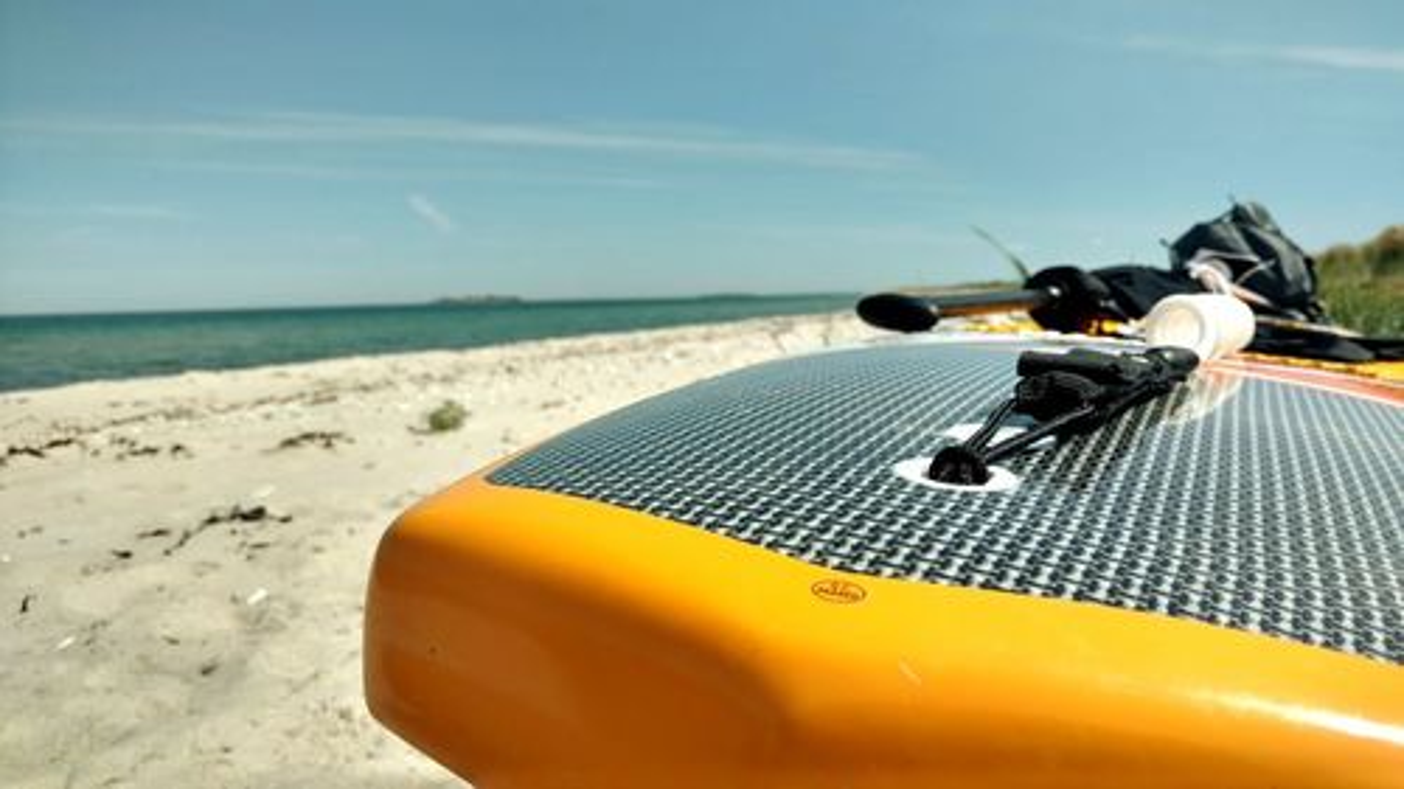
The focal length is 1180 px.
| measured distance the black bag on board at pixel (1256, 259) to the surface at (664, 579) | 2.237 m. |
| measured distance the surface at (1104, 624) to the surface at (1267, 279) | 2.108 m. |
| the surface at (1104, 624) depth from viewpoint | 1.067 m. |
